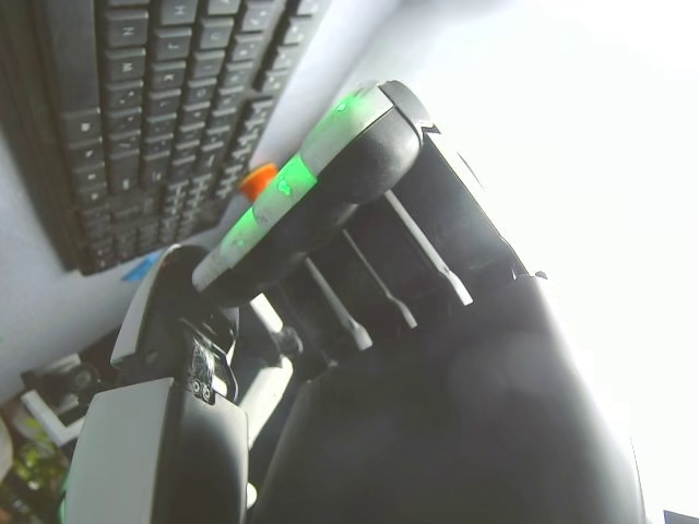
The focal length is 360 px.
Range to the point at [37, 33], in m? A rough figure will do. Tell me briefly. I'd estimate 0.12 metres.
Range to the point at [182, 30], in m? A rough figure will do. Tell me briefly. I'd estimate 0.15 metres.
Range to the point at [375, 70], in m? A rough figure will do. Tell me briefly. I'd estimate 0.41 metres.
Range to the point at [57, 134], in m? A rough figure will do. Tell me briefly. I'd estimate 0.17 metres.
Range to the point at [147, 44], in m? A rough figure will do. Tell me briefly. I'd estimate 0.15 metres.
